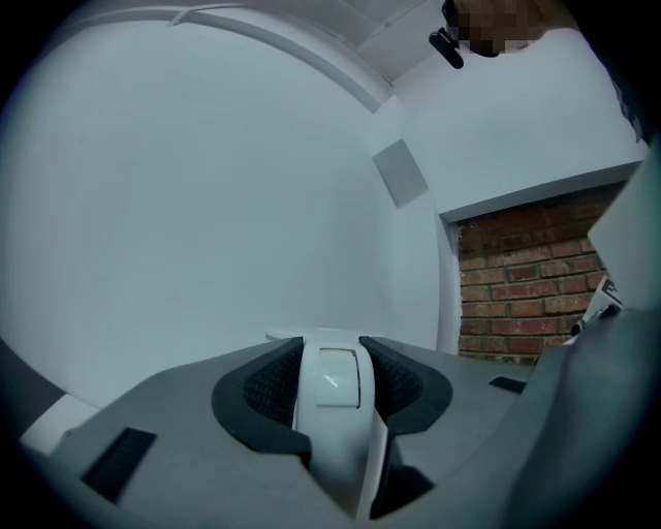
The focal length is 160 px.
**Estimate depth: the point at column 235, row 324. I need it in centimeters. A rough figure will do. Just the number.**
22

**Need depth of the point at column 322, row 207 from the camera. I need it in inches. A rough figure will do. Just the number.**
14

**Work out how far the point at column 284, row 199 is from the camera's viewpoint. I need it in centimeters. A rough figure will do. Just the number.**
30

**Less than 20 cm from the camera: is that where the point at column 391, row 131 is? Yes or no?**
No.

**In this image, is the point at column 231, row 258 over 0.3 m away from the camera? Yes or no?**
No.

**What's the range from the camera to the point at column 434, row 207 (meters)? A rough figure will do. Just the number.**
0.46

